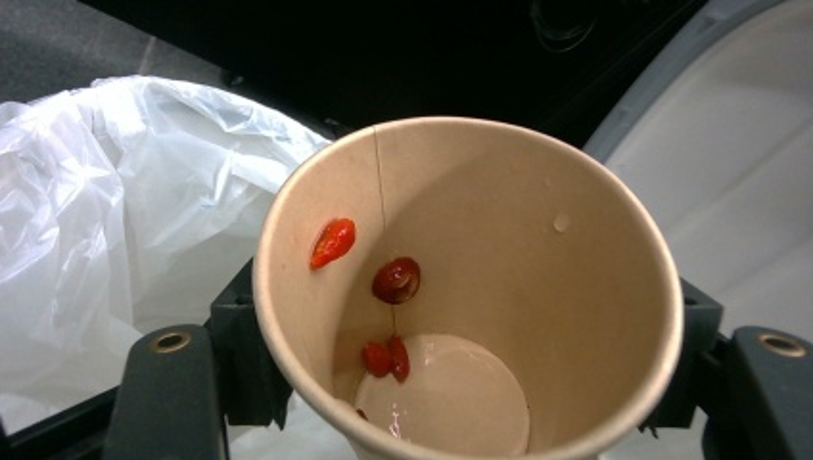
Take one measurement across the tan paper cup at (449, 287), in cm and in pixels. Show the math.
Actual size ≈ 6.9 cm
Edge pixels: (254, 287), (677, 287)
Apparent size = 677 − 254 = 423 px
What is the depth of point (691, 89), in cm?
16.9
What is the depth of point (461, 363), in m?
0.14
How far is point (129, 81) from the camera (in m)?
0.15
